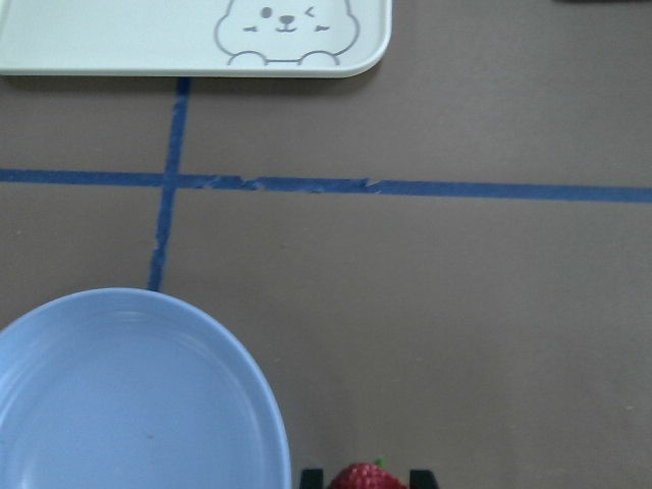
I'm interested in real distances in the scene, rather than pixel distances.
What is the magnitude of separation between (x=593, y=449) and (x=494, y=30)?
0.874 feet

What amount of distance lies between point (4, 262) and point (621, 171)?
397 mm

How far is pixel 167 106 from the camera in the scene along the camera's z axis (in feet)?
1.081

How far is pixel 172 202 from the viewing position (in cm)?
31.0

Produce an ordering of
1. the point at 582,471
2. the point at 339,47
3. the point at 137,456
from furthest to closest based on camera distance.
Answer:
the point at 339,47
the point at 137,456
the point at 582,471

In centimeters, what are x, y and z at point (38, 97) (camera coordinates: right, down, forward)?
(-21.0, -10.6, 34.2)

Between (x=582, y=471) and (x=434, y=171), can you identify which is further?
(x=434, y=171)

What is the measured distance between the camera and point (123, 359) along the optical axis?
0.282m

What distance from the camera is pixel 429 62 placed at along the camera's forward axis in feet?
1.045

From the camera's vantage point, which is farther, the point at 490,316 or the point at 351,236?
the point at 351,236

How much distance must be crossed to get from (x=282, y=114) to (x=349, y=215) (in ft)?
0.281

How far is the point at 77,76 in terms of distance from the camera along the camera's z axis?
343mm

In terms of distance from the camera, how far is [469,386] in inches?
10.41

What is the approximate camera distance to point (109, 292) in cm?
27.2

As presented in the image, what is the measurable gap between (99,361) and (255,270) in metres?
0.107

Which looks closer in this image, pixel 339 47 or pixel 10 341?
pixel 10 341

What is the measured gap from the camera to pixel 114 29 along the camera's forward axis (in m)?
0.347

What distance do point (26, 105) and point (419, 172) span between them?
0.934 ft

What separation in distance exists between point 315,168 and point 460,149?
0.094 metres

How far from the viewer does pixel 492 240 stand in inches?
11.16

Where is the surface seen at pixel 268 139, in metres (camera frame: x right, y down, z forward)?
(-0.039, -0.070, 0.316)

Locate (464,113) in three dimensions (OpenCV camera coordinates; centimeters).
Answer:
(8.9, -8.4, 30.6)

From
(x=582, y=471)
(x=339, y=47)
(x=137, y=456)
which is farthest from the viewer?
(x=339, y=47)
